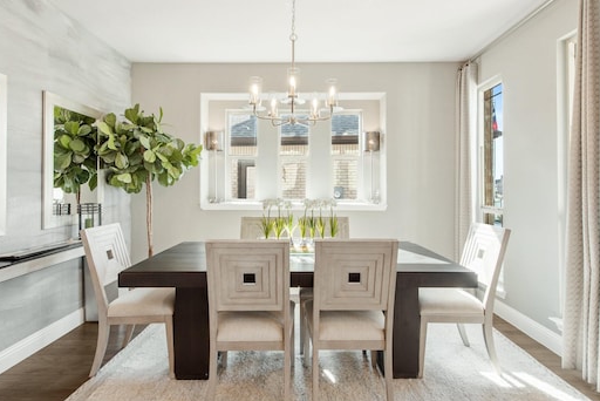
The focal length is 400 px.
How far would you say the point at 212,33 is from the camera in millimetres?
3688

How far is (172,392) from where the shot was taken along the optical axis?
7.85 ft

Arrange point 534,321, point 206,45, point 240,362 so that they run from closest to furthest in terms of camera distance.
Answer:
point 240,362 → point 534,321 → point 206,45

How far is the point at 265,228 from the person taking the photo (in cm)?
322

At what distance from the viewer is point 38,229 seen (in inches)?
118

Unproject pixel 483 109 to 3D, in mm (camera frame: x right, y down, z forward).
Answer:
(1977, -982, 4343)

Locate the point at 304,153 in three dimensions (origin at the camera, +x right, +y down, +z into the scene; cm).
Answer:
(5, -58, 491)

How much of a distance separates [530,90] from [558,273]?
1.49 metres

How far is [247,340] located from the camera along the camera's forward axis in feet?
6.96

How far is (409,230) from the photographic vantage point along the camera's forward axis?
465cm

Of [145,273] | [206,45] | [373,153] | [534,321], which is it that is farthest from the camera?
[373,153]

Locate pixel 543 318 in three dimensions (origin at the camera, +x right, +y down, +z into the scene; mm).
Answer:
(1921, 929, 3217)

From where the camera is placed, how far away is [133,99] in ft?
15.1

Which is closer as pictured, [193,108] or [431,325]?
[431,325]

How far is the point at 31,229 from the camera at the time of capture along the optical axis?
2.93 meters

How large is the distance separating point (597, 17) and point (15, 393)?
4.17m

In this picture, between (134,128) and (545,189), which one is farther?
(134,128)

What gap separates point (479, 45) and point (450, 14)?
0.89 meters

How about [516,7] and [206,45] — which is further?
[206,45]

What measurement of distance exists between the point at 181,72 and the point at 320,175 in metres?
2.03

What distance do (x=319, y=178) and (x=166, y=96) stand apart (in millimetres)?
2028

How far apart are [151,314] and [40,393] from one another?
77 centimetres

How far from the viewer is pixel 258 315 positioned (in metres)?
2.28
